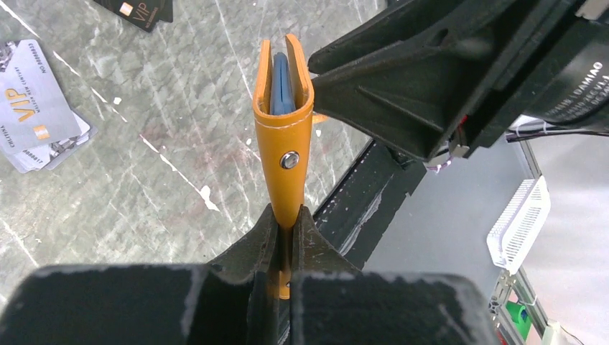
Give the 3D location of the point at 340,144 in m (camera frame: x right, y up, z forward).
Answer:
(0.053, 0.045, 0.458)

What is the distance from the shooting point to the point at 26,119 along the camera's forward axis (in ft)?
0.843

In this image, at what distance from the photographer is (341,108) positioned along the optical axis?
17.1 centimetres

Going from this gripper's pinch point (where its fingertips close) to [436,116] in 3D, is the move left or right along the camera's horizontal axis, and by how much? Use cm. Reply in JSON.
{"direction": "right", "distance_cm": 7.2}

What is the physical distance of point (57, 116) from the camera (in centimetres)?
26.8

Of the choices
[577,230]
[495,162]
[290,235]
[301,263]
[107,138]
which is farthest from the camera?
[577,230]

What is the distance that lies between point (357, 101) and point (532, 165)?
34.55 inches

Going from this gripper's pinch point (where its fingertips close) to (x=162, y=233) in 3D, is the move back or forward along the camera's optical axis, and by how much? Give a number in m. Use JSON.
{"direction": "forward", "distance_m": 0.174}

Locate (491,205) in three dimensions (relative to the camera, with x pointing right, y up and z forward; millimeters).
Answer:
(433, -71, 709)

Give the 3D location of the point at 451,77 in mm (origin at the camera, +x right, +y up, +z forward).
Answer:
(68, 45, 142)

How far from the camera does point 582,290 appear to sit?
1.444 meters

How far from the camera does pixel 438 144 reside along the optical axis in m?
0.160

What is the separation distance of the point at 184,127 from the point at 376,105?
0.241 m

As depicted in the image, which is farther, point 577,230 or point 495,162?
point 577,230

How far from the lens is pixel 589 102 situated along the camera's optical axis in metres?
0.135

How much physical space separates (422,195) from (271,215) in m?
0.499

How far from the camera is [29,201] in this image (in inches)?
10.40

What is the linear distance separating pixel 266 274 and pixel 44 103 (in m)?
0.302

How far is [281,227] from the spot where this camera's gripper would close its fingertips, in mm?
36

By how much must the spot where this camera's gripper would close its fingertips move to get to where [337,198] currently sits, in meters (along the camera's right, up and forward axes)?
(0.055, -0.017, 0.304)

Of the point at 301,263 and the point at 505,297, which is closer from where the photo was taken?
the point at 301,263

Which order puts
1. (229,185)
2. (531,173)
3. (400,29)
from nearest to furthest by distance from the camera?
(400,29) → (229,185) → (531,173)

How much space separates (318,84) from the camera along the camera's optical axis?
16.4cm

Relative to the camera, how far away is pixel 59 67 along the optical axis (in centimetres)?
27.7

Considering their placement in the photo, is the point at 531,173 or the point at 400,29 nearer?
the point at 400,29

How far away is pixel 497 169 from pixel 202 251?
694 mm

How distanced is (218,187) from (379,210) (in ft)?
0.864
